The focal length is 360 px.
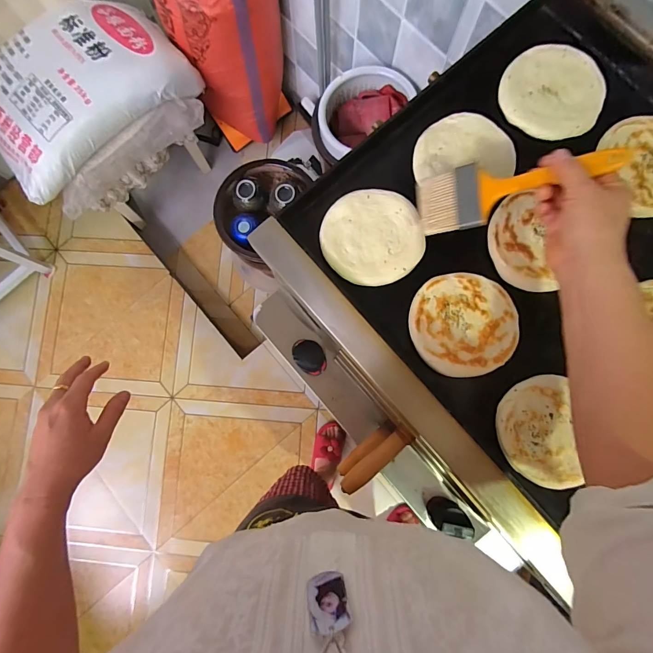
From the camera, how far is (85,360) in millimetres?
431

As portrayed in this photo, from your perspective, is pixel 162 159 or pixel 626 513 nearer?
pixel 626 513

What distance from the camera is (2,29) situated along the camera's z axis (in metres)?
1.047

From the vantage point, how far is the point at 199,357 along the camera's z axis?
134.8 cm

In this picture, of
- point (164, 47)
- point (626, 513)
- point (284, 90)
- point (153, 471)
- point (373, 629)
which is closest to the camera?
point (373, 629)

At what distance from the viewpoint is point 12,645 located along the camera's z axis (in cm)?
28.0

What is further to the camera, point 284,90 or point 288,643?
point 284,90

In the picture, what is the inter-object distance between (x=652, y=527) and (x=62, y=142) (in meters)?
1.425

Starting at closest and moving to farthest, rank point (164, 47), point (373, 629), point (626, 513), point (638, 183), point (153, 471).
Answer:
point (373, 629), point (626, 513), point (638, 183), point (164, 47), point (153, 471)

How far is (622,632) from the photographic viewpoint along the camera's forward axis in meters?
0.216

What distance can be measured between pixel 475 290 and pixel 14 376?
5.738 ft

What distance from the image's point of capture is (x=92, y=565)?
1.153 metres

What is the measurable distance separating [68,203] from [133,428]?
2.565 ft

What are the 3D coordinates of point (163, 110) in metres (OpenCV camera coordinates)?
(-0.520, -0.683, 1.143)

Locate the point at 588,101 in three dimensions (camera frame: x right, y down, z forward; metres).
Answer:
(0.340, -0.292, 0.503)

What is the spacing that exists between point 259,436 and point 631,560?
3.882 ft

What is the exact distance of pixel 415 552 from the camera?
0.293 meters

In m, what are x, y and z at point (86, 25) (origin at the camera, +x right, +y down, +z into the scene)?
(-0.710, -0.883, 1.056)

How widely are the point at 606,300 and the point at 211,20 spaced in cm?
124.1

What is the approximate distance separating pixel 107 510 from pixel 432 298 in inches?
54.06

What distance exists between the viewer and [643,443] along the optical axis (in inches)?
11.81

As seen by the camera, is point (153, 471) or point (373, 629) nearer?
point (373, 629)

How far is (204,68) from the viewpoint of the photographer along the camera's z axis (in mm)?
1205
